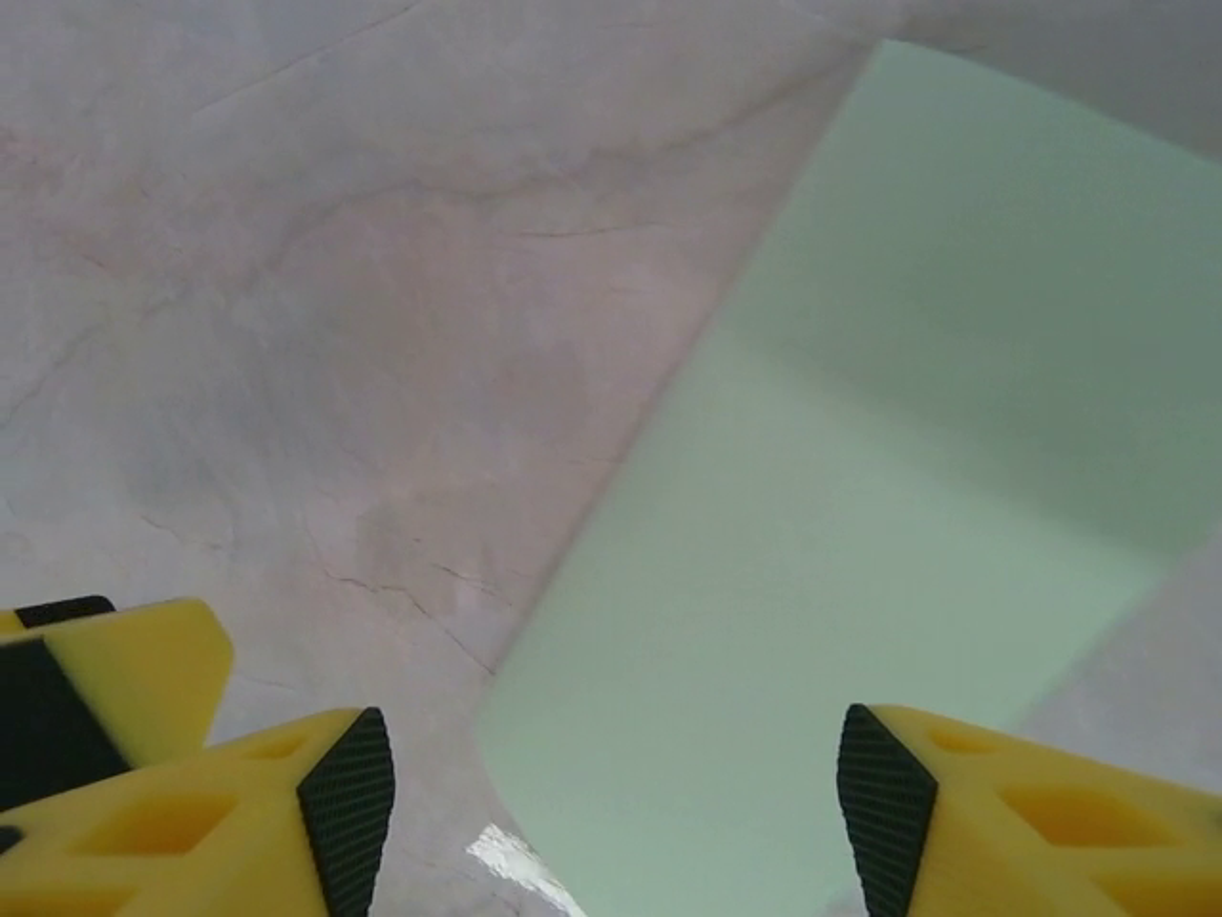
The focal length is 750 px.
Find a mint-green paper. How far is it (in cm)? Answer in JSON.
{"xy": [930, 449], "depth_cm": 15.3}
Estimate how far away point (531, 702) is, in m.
0.213
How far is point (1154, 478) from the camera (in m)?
0.135
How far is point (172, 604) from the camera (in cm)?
14.3
